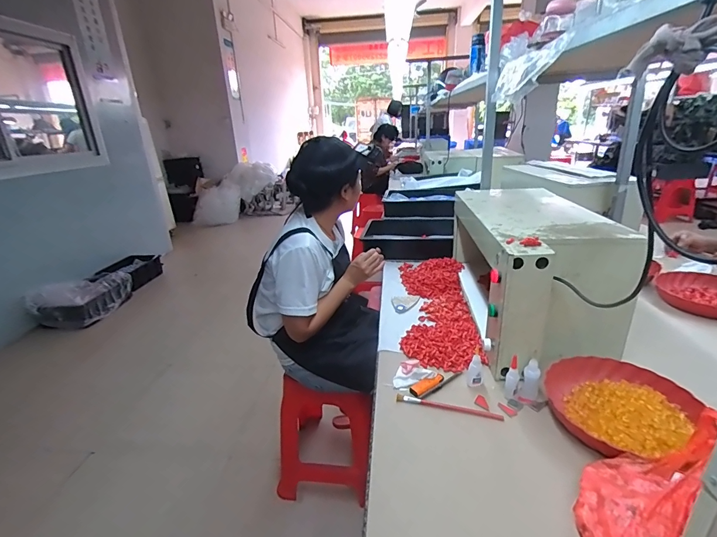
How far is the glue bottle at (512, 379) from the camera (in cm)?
71.5
